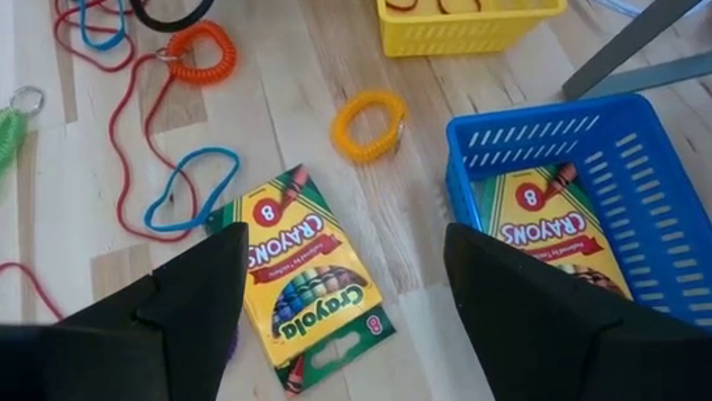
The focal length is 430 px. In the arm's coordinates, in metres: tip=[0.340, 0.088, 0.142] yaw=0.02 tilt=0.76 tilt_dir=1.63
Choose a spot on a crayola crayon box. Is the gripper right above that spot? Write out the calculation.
Crayola crayon box: at (313, 298)
Going straight down, the gripper lands at: (334, 297)
Offset right in the picture: about -0.012 m
Offset up in the picture: about 0.000 m
Picture right, in the arm's axes = (cos(yaw), sin(yaw)) = (cos(0.02), sin(0.02)) = (1.000, 0.020)
Picture up, in the arm's axes = (-sin(yaw), cos(yaw)) = (-0.020, 1.000)
Move = offset right * picture right + offset up * picture up = -0.012 * (1.000, 0.020) + 0.000 * (-0.020, 1.000) = (-0.012, 0.000) m
New position = tip + move = (0.340, 0.088) + (-0.012, 0.000) = (0.328, 0.088) m
Distance to move = sqrt((-0.012)^2 + 0.000^2) = 0.012 m
Lined up (within 0.02 m)? 0.012 < 0.02, so yes
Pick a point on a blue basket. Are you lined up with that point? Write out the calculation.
Blue basket: at (601, 133)
Going straight down, the gripper lands at: (334, 297)
Offset right in the picture: about 0.158 m
Offset up in the picture: about 0.089 m
Picture right, in the arm's axes = (cos(yaw), sin(yaw)) = (cos(0.02), sin(0.02)) = (1.000, 0.020)
Picture up, in the arm's axes = (-sin(yaw), cos(yaw)) = (-0.020, 1.000)
Move = offset right * picture right + offset up * picture up = 0.158 * (1.000, 0.020) + 0.089 * (-0.020, 1.000) = (0.156, 0.092) m
New position = tip + move = (0.340, 0.088) + (0.156, 0.092) = (0.496, 0.180) m
Distance to move = sqrt(0.156^2 + 0.092^2) = 0.181 m
Lined up (within 0.02 m)? 0.181 >= 0.02, so no
